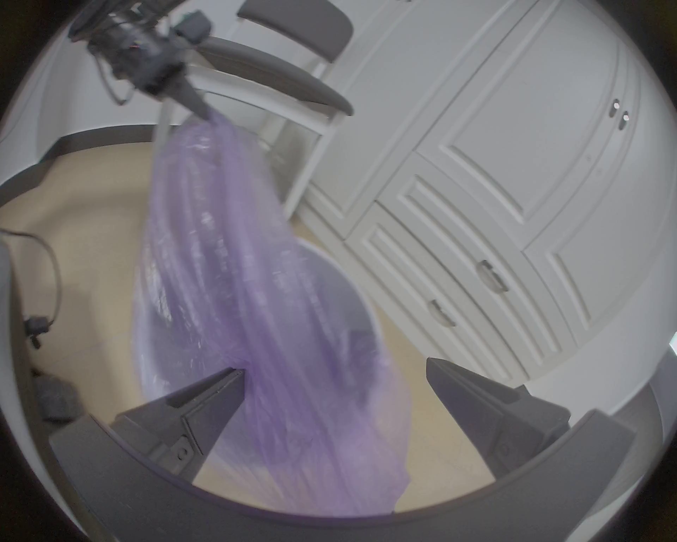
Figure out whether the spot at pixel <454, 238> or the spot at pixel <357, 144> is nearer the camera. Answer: the spot at pixel <454, 238>
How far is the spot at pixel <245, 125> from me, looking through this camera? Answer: ~83.2 centimeters
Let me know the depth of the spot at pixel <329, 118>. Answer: ~33.4 centimeters
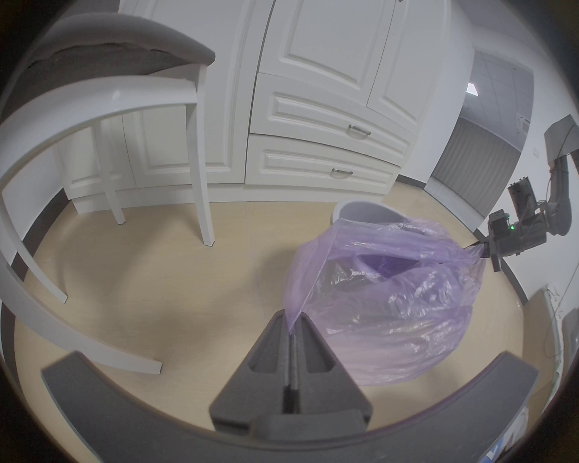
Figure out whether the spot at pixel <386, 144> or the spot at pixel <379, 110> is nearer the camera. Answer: the spot at pixel <379, 110>
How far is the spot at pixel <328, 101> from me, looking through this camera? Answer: ~41.0 centimeters
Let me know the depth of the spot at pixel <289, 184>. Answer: ~60.7 centimeters
